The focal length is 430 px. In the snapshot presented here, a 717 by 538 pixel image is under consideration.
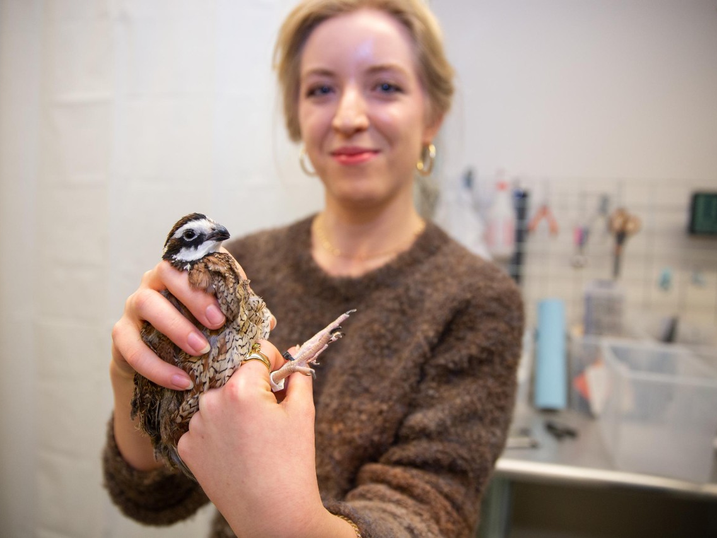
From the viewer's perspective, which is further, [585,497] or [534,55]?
[585,497]

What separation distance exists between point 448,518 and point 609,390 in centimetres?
87

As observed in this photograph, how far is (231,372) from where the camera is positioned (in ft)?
1.17

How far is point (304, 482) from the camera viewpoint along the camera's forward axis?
0.35 m

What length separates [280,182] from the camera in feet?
2.35

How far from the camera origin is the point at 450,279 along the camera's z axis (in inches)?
27.8

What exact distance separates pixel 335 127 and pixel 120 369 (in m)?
0.36

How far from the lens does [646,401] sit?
3.56ft

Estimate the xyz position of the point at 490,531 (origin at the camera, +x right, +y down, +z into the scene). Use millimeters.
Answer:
(374, 744, 1230)

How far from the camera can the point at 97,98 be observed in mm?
521

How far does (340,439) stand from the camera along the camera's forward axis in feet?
1.98

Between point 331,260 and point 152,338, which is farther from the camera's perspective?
point 331,260

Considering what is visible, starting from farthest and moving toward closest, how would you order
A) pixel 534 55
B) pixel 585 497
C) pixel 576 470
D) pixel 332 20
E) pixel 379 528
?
pixel 585 497, pixel 534 55, pixel 576 470, pixel 332 20, pixel 379 528

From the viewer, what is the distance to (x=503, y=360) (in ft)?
2.18

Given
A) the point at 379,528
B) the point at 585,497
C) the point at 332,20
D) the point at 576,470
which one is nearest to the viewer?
the point at 379,528

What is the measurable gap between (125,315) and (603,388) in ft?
4.32

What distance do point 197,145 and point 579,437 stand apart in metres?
1.27

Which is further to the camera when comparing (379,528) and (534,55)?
(534,55)

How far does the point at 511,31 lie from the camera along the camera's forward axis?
1.25 m

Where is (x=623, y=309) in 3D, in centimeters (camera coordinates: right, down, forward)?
(89, 14, 146)

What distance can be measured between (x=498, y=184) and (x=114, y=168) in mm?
1266

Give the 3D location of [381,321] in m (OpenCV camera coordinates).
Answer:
(0.03, 0.08, 0.66)

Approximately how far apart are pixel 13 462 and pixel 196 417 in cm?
50
